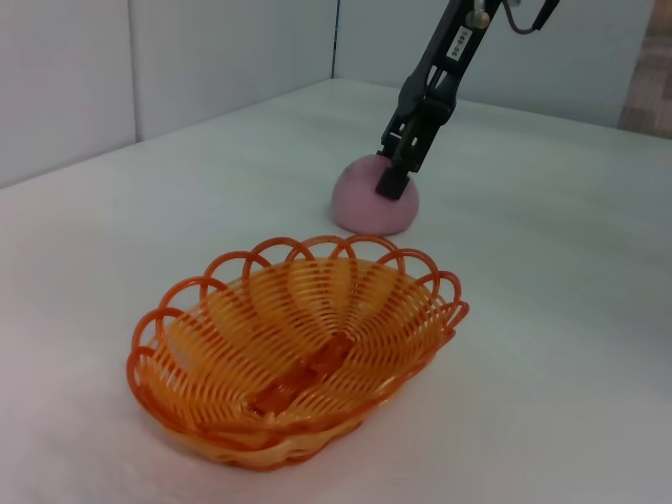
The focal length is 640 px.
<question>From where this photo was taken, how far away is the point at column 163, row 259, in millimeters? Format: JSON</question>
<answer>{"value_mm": 384}</answer>
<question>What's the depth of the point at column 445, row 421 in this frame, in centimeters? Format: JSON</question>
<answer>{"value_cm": 27.9}</answer>
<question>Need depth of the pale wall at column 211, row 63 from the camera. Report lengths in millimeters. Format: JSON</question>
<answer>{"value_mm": 606}</answer>
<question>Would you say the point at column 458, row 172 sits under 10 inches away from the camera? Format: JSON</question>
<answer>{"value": false}</answer>
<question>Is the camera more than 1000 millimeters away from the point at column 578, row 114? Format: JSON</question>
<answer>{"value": false}</answer>
